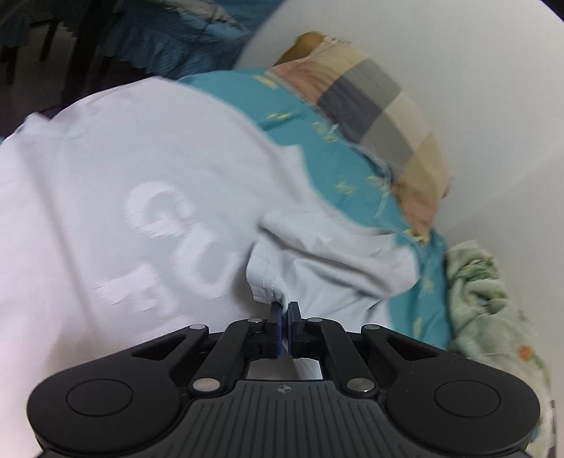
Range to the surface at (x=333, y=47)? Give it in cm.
65.1 cm
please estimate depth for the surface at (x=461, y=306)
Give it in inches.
22.0 in
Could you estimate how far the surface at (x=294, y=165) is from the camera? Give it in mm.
317 mm
